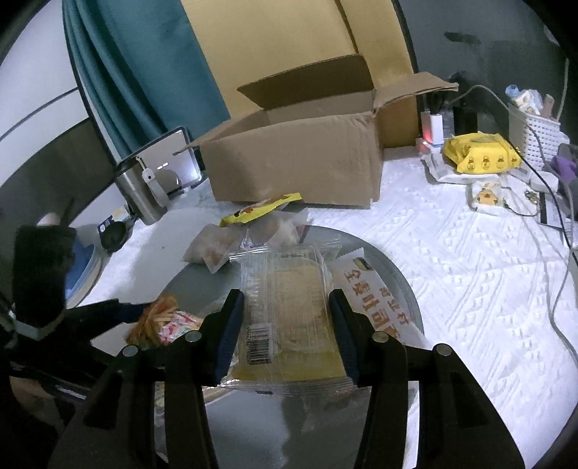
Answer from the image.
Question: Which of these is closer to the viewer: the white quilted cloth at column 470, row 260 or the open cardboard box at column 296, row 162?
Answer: white quilted cloth

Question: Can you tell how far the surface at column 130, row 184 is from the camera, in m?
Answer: 0.394

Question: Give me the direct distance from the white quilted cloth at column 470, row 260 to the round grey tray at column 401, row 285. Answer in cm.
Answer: 8.4

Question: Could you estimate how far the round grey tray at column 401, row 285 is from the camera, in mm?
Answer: 181

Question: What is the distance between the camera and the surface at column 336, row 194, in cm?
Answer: 27.3

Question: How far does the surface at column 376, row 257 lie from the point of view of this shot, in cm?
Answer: 21.5

